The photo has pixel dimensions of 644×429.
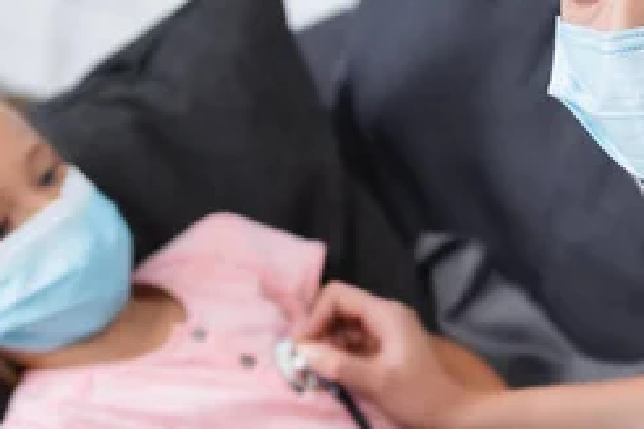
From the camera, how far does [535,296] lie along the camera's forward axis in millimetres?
1795

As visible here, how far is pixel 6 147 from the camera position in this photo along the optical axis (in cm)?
157

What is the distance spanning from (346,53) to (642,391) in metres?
0.55

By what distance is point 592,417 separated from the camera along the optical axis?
1.52 meters

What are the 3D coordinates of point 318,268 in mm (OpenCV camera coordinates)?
(-3, 49, 1715)

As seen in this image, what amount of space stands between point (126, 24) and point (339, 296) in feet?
4.62

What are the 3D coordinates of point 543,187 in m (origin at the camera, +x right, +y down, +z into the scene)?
(0.21, -0.03, 1.73)

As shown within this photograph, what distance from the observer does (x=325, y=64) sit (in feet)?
6.55

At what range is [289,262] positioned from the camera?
171 centimetres

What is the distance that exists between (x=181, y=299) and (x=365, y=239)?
0.22 m

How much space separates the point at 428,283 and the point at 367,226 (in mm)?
90

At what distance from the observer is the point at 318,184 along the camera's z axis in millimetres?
1787

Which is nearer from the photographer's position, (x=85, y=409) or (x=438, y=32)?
(x=85, y=409)

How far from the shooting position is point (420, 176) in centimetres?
185

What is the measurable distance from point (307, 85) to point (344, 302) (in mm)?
305

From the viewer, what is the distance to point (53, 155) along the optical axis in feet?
5.30

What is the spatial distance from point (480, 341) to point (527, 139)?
197mm

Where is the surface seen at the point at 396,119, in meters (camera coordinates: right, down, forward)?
(0.07, -0.09, 1.84)

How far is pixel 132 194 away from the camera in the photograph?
172cm

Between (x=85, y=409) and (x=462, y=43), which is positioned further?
(x=462, y=43)
